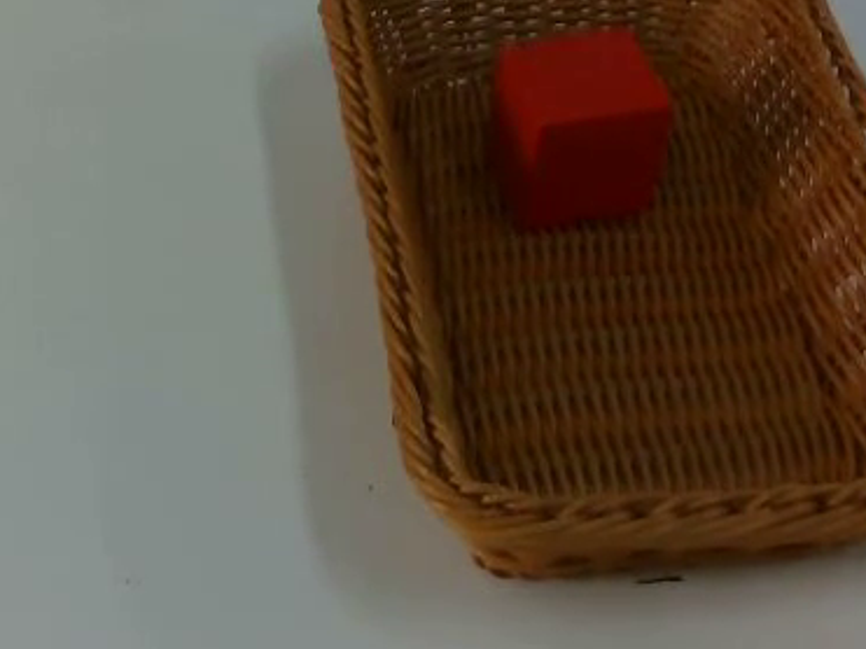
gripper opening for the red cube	6.1cm
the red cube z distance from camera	49.9cm
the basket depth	48.6cm
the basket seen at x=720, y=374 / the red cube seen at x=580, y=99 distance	10.6cm
